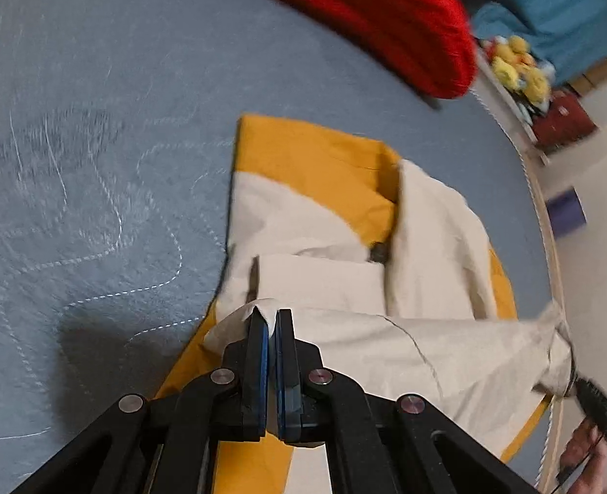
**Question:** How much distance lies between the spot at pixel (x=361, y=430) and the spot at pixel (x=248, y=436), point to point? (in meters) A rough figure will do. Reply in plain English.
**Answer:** Estimated: 0.03 m.

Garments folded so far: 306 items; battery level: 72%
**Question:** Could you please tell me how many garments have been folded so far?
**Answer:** 306 items

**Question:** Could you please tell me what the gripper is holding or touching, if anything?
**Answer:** It is gripping a cream-coloured part of the fabric.

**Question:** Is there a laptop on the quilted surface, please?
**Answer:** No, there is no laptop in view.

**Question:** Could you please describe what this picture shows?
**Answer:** A black gripper is handling a cream and mustard-yellow piece of fabric on a grey-blue quilted surface, with a red item and some colourful objects in the background.

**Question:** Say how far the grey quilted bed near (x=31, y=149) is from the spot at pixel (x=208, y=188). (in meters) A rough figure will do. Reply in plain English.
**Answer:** Around 0.17 m, point to point.

